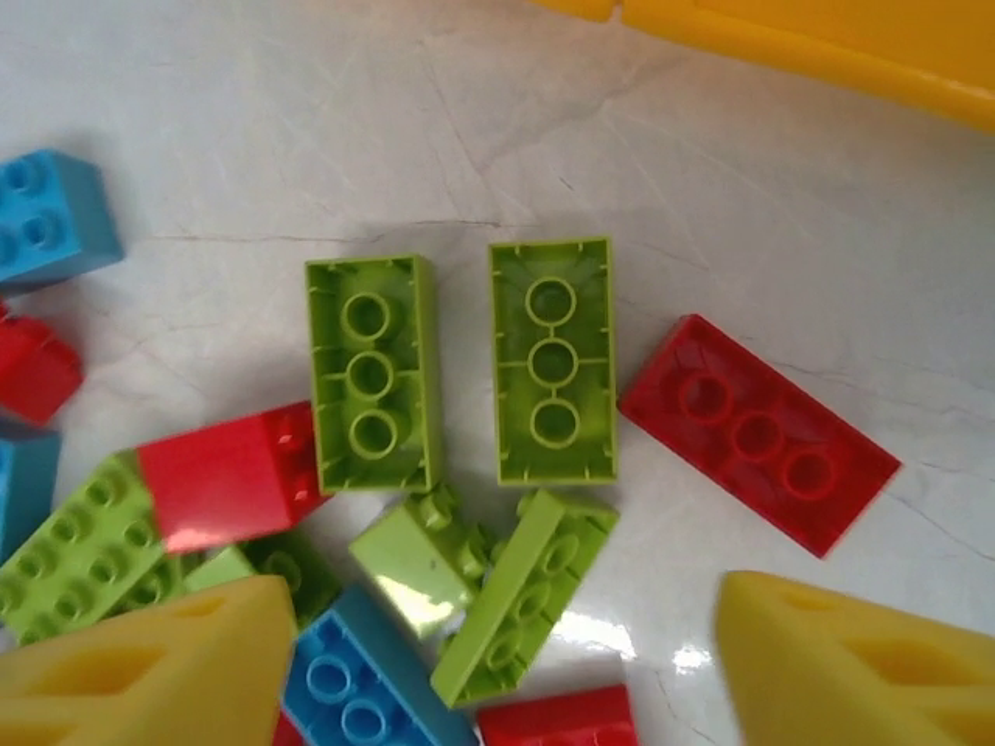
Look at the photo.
Input: will need to grip the lime green brick near 375,330, how wide is it
[meters] Just the number.
Output: 0.034
Input: distance from camera to the red two-stud-wide brick near 706,397 (meters)? Just the number.
Output: 0.157
Input: how long is the lime green brick near 375,330 actually, not in the image
[meters] Just the number.
Output: 0.063
Input: Please determine how far apart the lime green brick near 375,330 and the red two-stud-wide brick near 706,397 are. [meters] Just the number.
Output: 0.091
